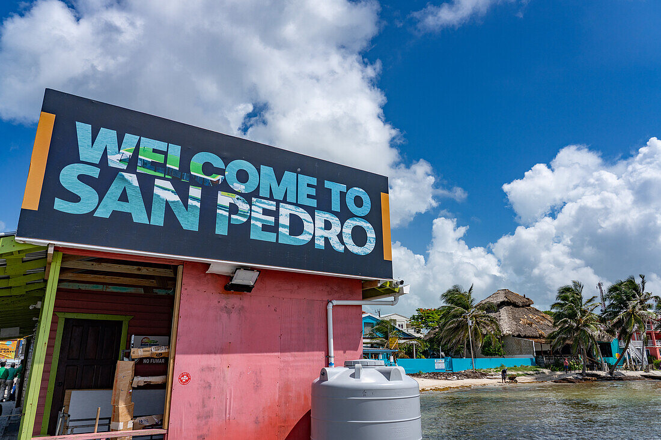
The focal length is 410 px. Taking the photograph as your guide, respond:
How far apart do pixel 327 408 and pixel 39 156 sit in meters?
6.06

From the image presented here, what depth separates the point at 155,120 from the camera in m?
7.45

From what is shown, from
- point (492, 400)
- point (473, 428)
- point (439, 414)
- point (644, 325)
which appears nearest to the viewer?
point (473, 428)

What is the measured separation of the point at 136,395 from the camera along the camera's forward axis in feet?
29.2

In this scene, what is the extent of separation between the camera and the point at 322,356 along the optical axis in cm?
855

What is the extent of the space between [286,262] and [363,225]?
86.8 inches

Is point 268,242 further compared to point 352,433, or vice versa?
point 268,242

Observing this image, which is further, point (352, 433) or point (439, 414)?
point (439, 414)

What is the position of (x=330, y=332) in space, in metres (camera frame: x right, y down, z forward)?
(-0.01, 2.37, 8.66)

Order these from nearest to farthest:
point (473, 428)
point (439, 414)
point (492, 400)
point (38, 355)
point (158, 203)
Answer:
point (38, 355), point (158, 203), point (473, 428), point (439, 414), point (492, 400)

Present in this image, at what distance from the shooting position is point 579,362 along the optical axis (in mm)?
48906

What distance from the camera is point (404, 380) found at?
23.3ft

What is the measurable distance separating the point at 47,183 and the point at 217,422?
4745 millimetres

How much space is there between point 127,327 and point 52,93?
5.93 m

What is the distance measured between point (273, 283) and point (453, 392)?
27.8 meters

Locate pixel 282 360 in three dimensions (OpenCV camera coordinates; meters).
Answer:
(-0.94, 2.76, 8.06)

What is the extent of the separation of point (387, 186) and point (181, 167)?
4906 millimetres

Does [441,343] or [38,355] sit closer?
[38,355]

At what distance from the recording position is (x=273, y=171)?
856cm

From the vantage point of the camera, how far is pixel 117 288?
33.3 feet

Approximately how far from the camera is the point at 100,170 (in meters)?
6.67

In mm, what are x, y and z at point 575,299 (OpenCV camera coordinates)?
(27418, 8860, 45875)

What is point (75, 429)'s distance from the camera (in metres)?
8.40
